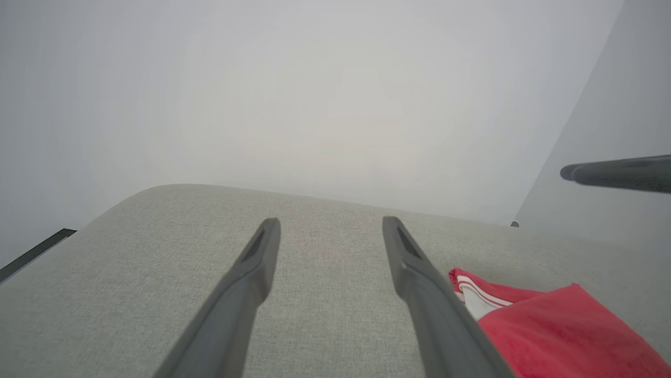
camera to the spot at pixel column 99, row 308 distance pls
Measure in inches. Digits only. 9.1
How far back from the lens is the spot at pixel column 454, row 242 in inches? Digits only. 16.0
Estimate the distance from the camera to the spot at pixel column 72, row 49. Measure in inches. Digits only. 20.9
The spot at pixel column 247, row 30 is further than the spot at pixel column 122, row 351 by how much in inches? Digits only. 12.9
